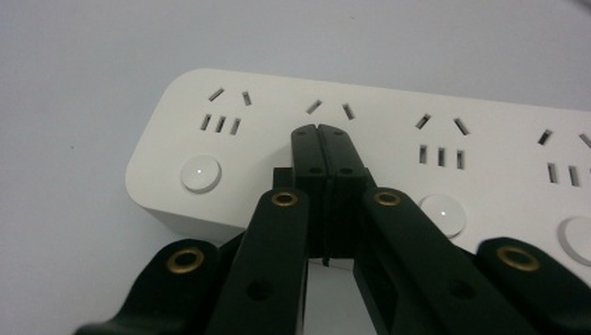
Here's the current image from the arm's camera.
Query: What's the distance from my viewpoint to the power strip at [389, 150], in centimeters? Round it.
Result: 11 cm
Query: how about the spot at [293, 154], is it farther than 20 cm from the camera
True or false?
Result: false
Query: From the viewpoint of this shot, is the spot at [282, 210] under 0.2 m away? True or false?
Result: true
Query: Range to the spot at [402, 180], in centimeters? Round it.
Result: 10 cm
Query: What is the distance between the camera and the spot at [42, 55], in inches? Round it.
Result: 8 in
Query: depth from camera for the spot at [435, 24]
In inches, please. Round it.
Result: 7 in
